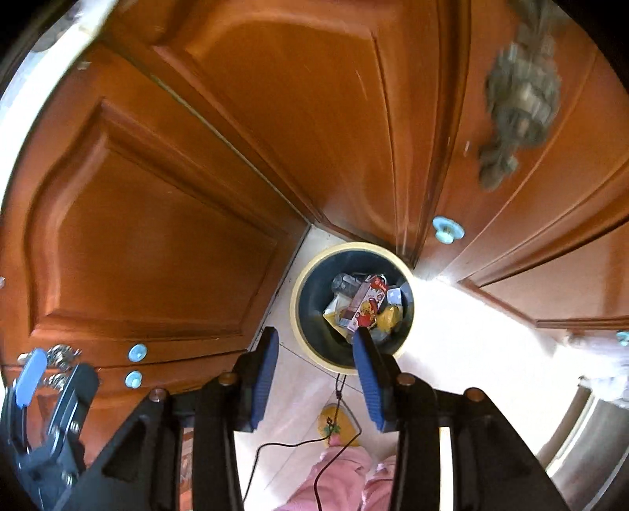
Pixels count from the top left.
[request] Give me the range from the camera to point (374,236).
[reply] 45.1 centimeters
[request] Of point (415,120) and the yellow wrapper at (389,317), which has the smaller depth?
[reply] Point (415,120)
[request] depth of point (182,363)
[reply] 43.7 centimeters
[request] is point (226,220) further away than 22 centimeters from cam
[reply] Yes
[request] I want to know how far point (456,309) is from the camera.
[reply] 53.6 centimeters
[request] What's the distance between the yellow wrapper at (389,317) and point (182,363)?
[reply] 46.1 centimeters
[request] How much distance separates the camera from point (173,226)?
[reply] 30.8 centimeters
